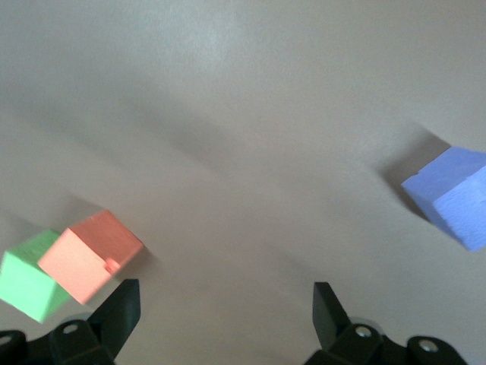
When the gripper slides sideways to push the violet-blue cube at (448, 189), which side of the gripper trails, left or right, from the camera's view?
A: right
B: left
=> B
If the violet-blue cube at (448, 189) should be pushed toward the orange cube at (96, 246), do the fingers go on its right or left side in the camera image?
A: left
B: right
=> B
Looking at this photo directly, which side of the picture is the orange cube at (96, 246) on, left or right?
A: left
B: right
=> A
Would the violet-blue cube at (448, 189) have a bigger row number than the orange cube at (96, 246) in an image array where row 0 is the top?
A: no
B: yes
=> A
